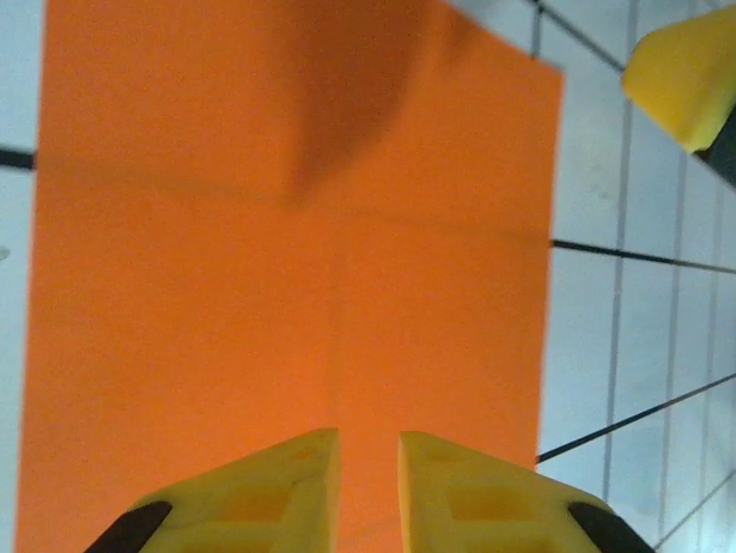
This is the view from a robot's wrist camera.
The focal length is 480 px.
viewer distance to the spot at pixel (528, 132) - 20 centimetres.
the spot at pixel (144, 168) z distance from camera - 10 centimetres.
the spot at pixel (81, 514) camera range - 10 centimetres.
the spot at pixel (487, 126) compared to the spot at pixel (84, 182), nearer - The spot at pixel (84, 182).
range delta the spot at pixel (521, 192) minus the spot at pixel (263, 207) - 8 centimetres.
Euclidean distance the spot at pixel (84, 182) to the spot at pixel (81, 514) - 7 centimetres.
